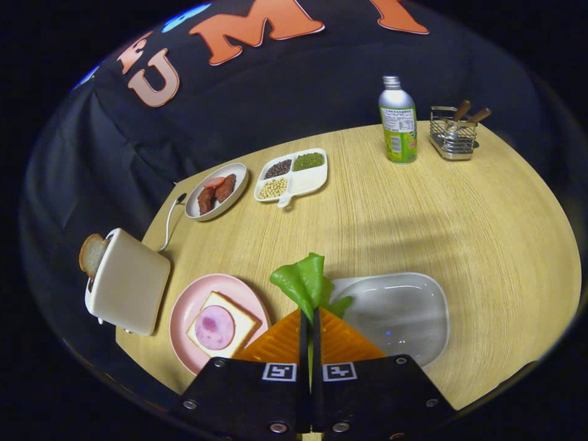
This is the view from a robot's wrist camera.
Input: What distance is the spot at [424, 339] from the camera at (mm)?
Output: 140 millimeters.
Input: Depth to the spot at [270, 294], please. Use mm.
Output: 267 millimeters.
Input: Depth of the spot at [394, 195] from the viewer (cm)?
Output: 29.2 centimeters.
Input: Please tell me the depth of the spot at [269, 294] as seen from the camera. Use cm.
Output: 26.7 centimeters.
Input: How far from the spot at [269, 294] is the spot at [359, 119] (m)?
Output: 0.611 meters.
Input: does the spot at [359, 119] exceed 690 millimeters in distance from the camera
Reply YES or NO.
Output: NO.
